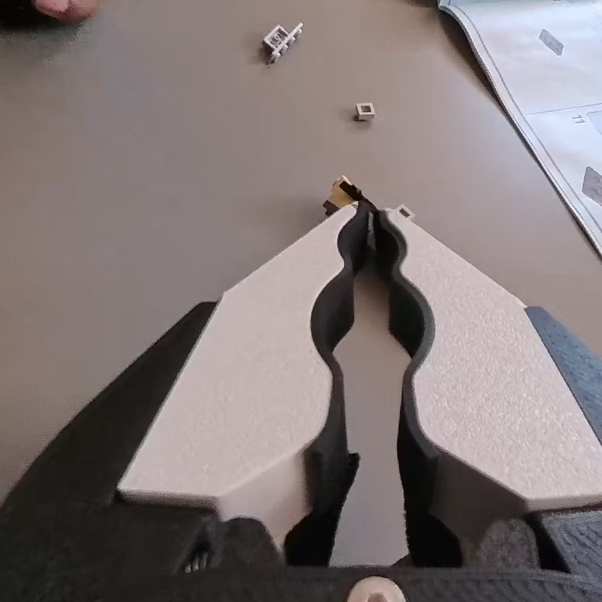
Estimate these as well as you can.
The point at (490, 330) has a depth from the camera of 0.087 m.
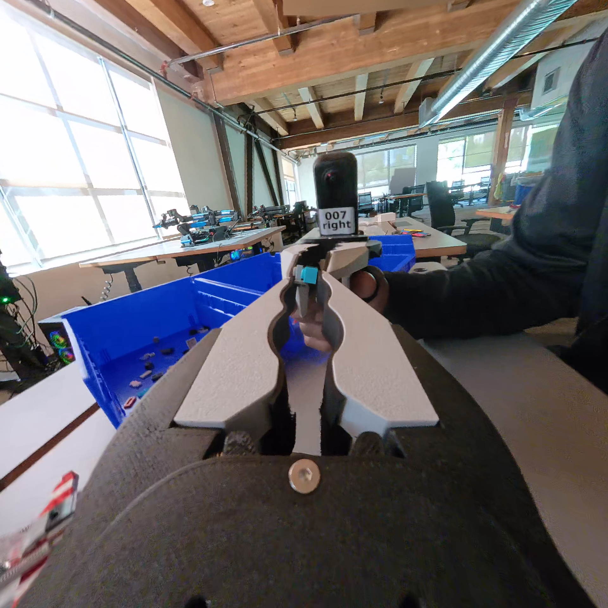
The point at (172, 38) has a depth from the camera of 3.312 m.
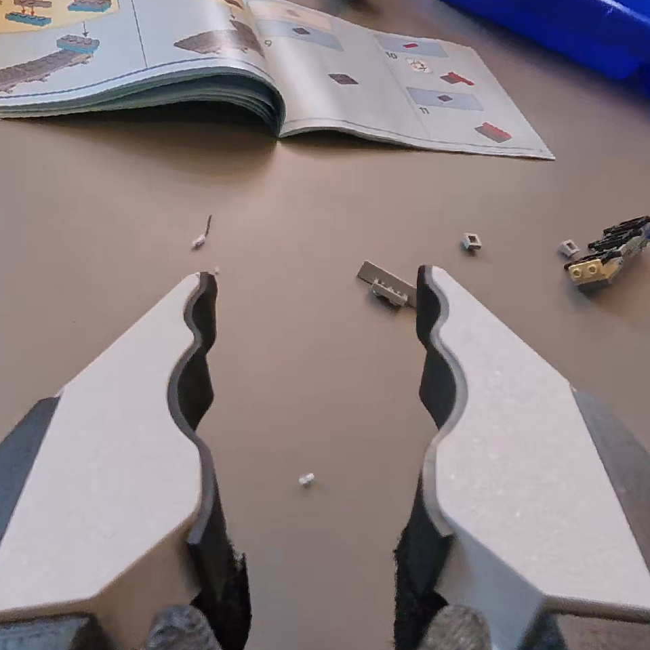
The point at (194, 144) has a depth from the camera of 0.258 m.
